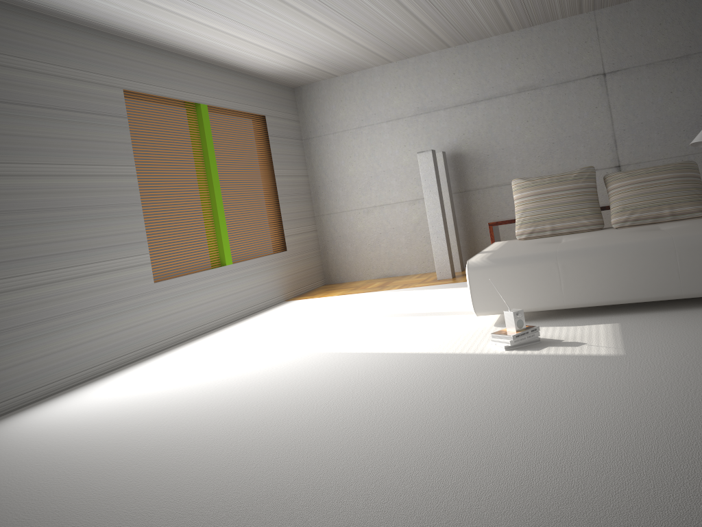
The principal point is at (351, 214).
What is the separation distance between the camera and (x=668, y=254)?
4169 mm

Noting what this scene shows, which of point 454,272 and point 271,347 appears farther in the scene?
point 454,272

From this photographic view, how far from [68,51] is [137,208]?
155cm

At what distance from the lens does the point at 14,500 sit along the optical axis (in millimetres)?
2701

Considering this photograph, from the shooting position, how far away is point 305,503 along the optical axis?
222 cm

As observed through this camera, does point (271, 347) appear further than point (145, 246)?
No

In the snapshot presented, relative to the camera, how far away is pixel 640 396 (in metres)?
2.74

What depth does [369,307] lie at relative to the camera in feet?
21.6

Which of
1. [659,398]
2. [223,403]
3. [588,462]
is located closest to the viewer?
[588,462]

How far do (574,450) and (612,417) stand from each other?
0.36 metres

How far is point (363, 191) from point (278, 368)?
16.7 feet

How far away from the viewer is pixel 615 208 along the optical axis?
544 cm

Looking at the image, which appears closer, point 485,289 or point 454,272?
point 485,289

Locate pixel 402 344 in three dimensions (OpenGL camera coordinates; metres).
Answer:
(0.38, -0.97, -4.53)

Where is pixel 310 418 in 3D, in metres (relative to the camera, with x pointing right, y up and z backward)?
(-0.21, -1.06, -3.17)

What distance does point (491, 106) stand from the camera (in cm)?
845

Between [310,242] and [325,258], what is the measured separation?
0.44 m

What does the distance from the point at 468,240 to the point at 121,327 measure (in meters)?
4.98

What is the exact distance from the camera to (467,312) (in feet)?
17.6

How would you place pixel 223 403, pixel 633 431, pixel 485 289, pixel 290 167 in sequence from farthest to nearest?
pixel 290 167 > pixel 485 289 > pixel 223 403 > pixel 633 431

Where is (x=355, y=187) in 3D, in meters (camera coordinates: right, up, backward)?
(0.07, 0.42, -9.27)

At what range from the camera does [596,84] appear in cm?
794

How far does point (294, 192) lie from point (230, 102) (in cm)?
184
